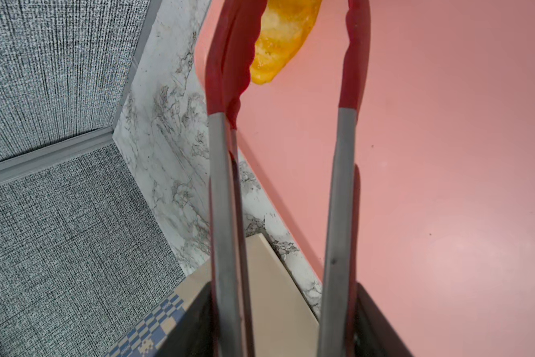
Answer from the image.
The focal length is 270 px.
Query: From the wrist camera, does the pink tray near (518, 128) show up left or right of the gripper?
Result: right
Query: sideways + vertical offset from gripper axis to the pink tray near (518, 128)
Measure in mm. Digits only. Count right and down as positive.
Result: 121, -33
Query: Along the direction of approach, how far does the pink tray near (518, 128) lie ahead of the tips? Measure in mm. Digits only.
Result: 62
